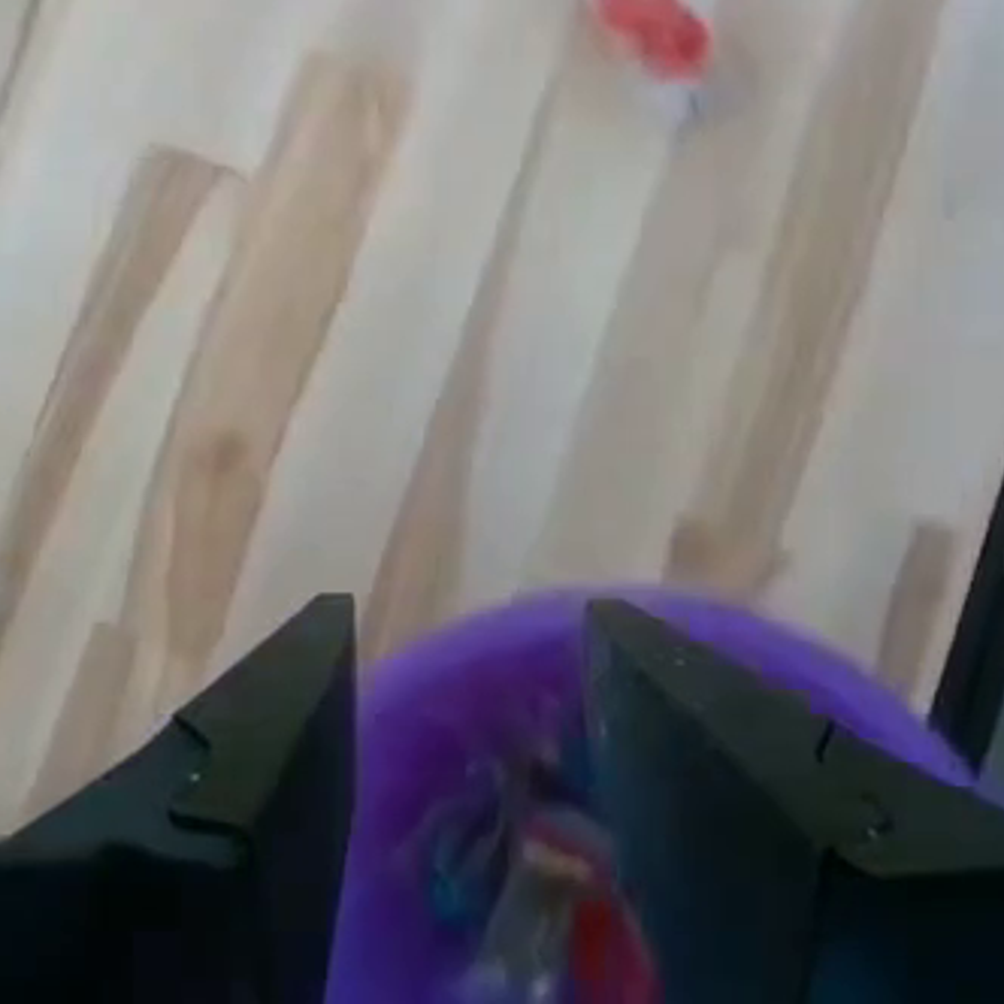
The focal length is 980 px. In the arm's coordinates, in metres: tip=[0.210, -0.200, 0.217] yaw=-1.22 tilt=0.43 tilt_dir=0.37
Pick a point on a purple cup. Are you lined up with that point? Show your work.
Purple cup: pixel (452, 675)
Going straight down, the gripper lands at: (423, 577)
Error right in the picture: about 0.001 m
Error up in the picture: about -0.016 m
Picture right, in the arm's axes = (cos(yaw), sin(yaw)) = (cos(-1.22), sin(-1.22)) = (0.344, -0.939)
Picture up, in the arm's axes = (-sin(yaw), cos(yaw)) = (0.939, 0.344)
Move = error right * picture right + error up * picture up = 0.001 * (0.344, -0.939) + (-0.016) * (0.939, 0.344) = (-0.015, -0.006) m
Target = tip + move = (0.210, -0.200) + (-0.015, -0.006) = (0.195, -0.206) m
Length of the move = sqrt((-0.015)^2 + (-0.006)^2) = 0.016 m
Lined up (within 0.02 m)? 0.016 < 0.02, so yes
